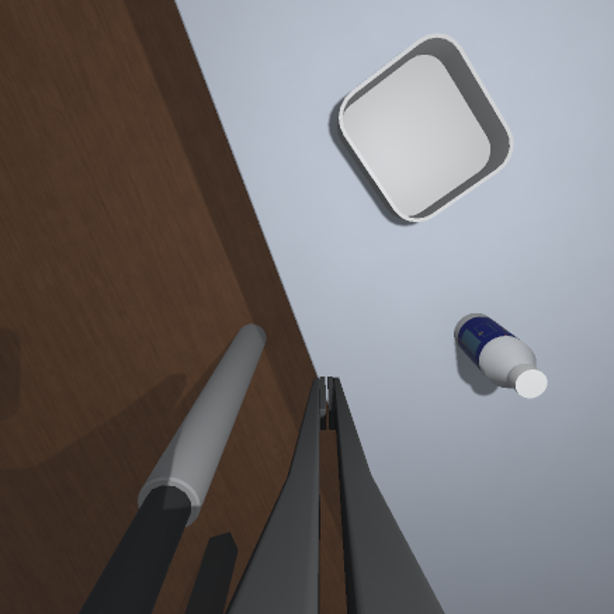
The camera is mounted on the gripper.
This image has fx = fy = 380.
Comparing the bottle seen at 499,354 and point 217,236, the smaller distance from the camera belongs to the bottle seen at 499,354.
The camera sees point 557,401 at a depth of 52.9 centimeters.
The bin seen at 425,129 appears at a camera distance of 43.4 centimeters.
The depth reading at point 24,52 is 99.9 centimeters.
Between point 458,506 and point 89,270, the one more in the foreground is point 458,506.
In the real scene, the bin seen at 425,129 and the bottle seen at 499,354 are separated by 26.7 centimeters, point to point.
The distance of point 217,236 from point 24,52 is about 70.2 centimeters.
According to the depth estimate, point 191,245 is 113.2 centimeters from the camera.
